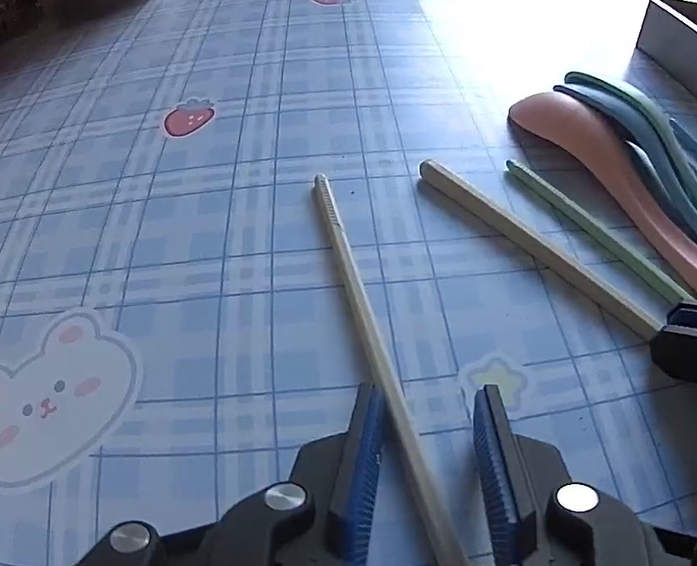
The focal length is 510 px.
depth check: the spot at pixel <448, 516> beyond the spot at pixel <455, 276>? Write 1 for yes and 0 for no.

0

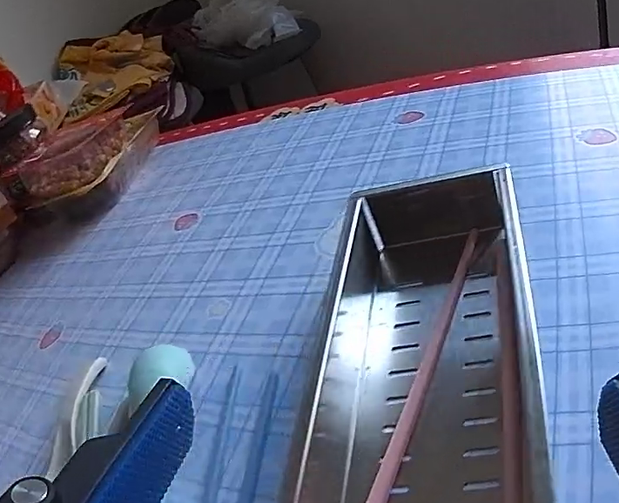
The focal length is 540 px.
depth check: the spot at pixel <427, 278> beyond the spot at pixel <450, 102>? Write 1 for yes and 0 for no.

0

